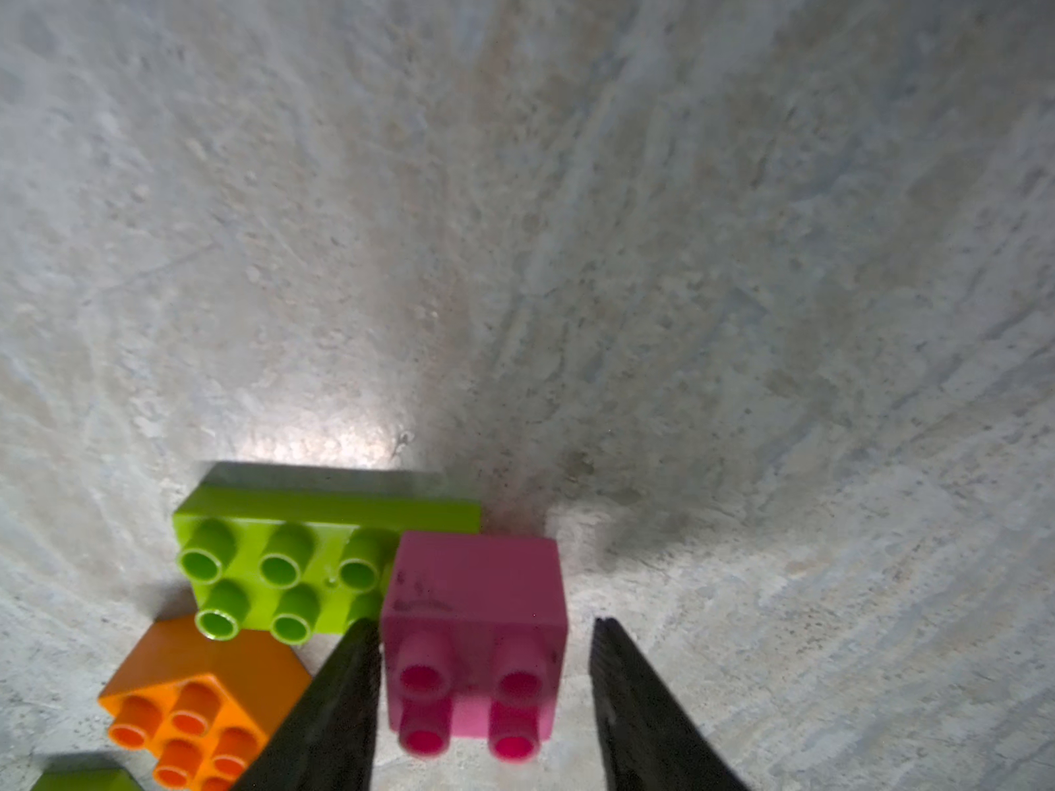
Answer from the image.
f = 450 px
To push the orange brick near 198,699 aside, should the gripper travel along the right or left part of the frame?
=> left
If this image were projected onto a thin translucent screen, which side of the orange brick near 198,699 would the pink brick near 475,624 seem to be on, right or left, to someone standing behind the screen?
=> left
